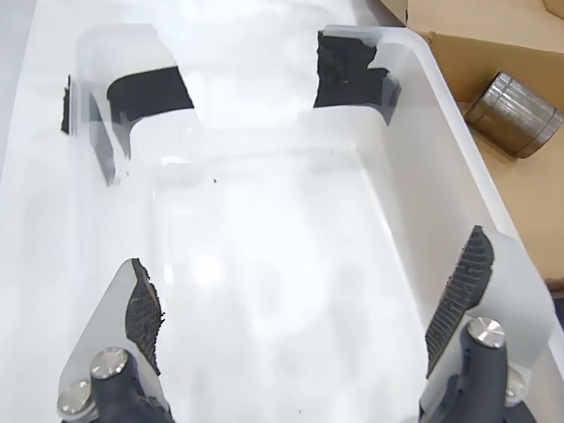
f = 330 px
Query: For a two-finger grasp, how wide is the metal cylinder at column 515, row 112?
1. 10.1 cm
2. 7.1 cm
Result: 2. 7.1 cm
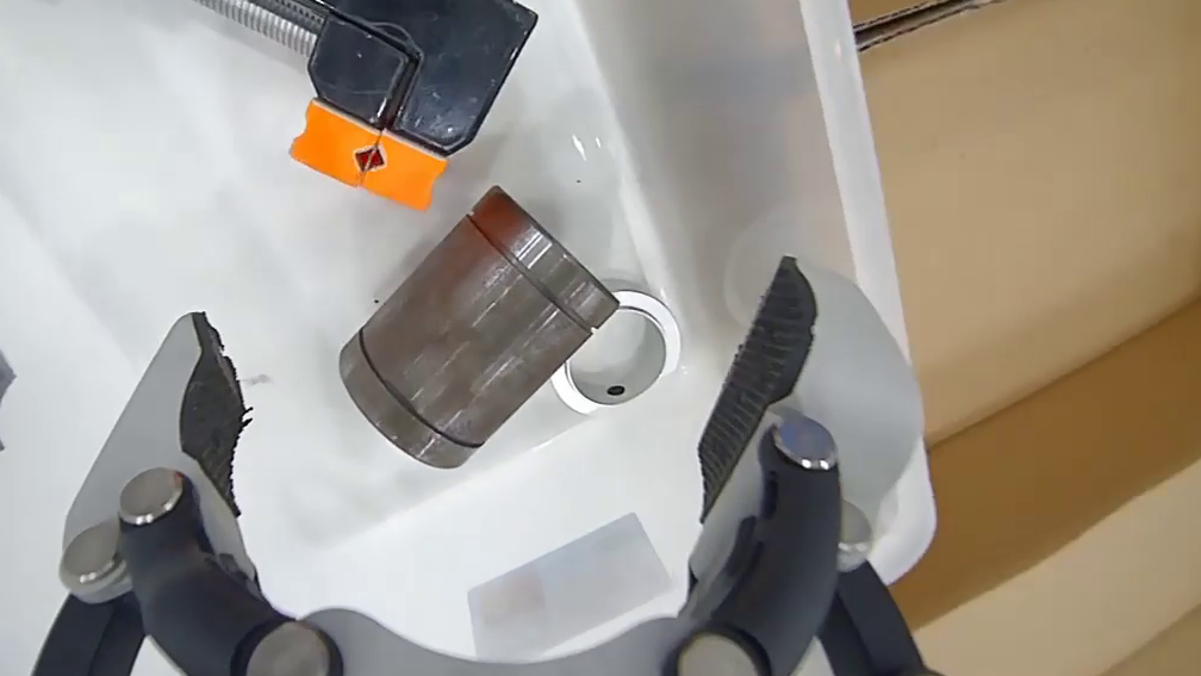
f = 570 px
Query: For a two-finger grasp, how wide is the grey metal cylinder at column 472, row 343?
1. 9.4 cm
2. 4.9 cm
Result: 2. 4.9 cm
